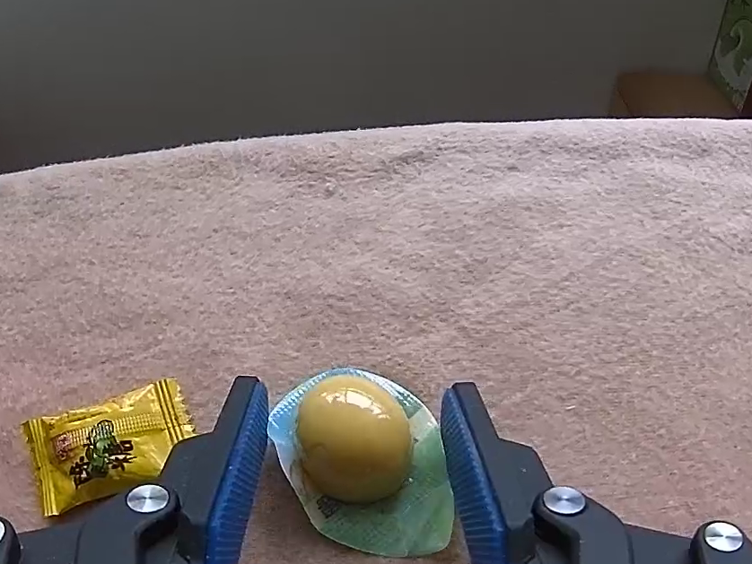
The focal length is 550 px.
Looking from the camera, where would a wedge on the yellow sachet at <99, 450> stop it from drifting sideways into the yellow ball sweet, left or right?

right

Approaching the yellow ball sweet to sweep it apart from the yellow sachet at <99, 450>: come at it from the left or right, in camera terms?

left

